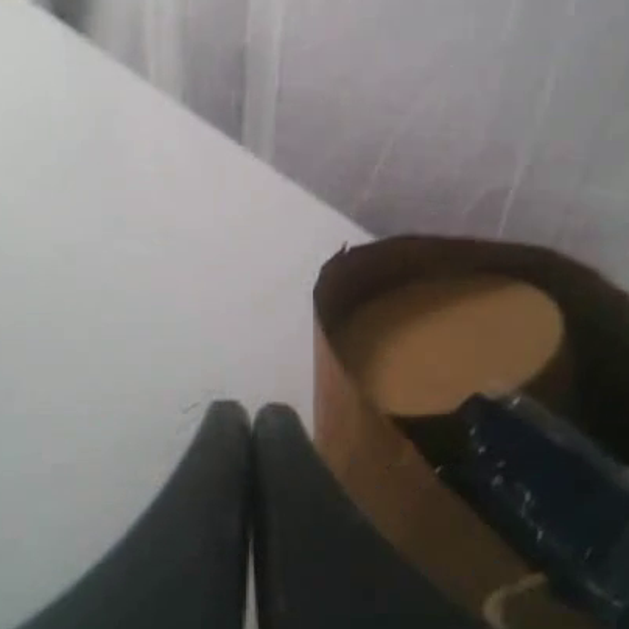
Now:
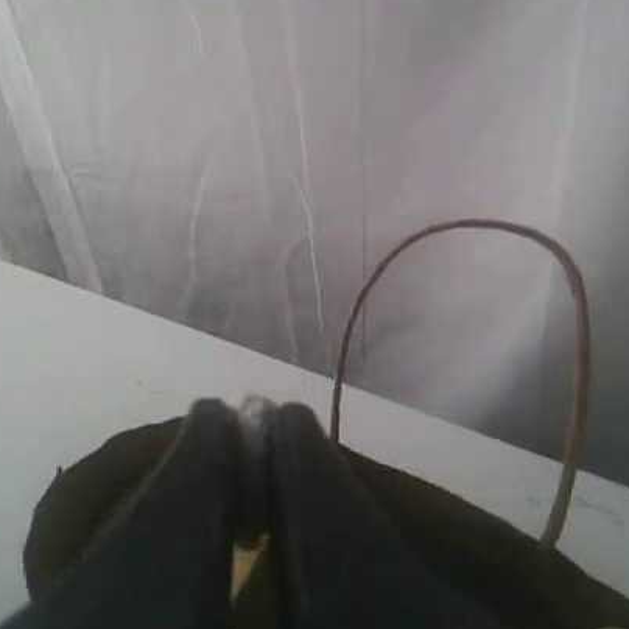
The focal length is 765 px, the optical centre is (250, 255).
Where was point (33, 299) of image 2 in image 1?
[217, 163]
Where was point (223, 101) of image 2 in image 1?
[480, 25]
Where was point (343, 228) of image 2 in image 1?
[552, 186]
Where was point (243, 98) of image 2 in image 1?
[504, 27]
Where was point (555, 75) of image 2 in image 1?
out of view
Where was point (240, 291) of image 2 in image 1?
[410, 223]
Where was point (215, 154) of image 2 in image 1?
[447, 77]
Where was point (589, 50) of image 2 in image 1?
out of view
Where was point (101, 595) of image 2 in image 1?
on the gripper
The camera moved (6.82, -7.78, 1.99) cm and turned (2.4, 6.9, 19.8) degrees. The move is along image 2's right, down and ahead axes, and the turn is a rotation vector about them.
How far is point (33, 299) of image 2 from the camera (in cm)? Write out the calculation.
Match in image 1: (217, 163)
Lens distortion: small
With the camera's turn undone = (217, 163) rotated by (-2.4, -6.9, -19.8) degrees = (102, 226)
Disparity in y = 226 - 299 = -73 px
Pixels from centre = 226 - 255 = -29 px
Depth = (focal length * move down - pixels from centre * move ahead) / disparity = (765 * (-7.78) - (-29) * 1.99) / (-73) = (-5951.7 - (-57.71)) / (-73) = -5893.99 / (-73) = 80.7 cm
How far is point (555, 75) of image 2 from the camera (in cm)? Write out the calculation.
Match in image 1: out of view, so can't triangulate
Depth by eye ≈ 48.6 cm
